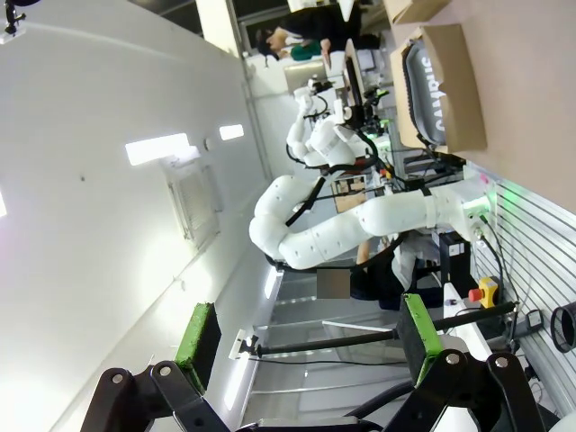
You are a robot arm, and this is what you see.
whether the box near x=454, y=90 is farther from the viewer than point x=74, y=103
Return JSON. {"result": false}
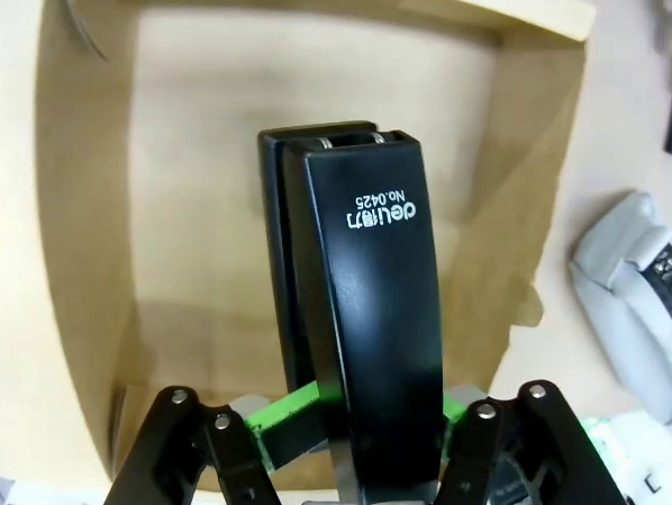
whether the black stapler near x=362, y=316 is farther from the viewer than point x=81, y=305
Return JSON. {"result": false}
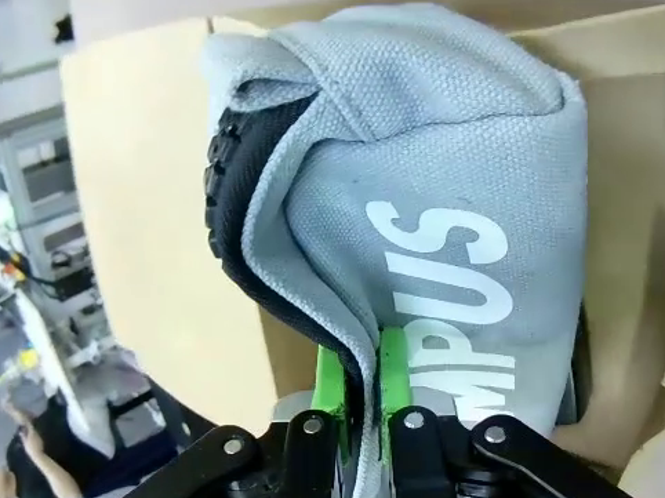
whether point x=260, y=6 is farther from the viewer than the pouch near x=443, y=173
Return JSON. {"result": true}
